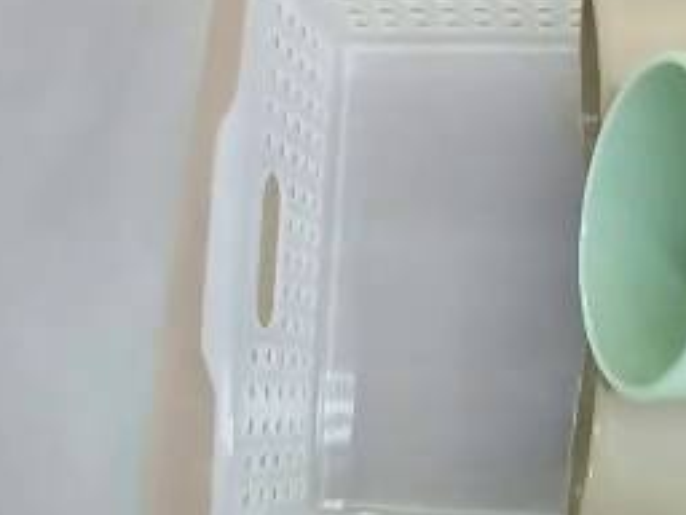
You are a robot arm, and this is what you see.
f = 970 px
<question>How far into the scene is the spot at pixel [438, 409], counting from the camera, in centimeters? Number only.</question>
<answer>35.9</answer>
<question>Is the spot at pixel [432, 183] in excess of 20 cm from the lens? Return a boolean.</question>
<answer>True</answer>
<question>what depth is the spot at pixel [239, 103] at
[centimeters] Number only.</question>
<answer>31.6</answer>
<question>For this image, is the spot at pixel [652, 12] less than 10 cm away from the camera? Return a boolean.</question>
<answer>False</answer>
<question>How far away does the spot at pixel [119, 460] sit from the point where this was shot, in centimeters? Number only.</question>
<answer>127.4</answer>
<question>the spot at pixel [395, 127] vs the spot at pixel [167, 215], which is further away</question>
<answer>spot at pixel [167, 215]</answer>
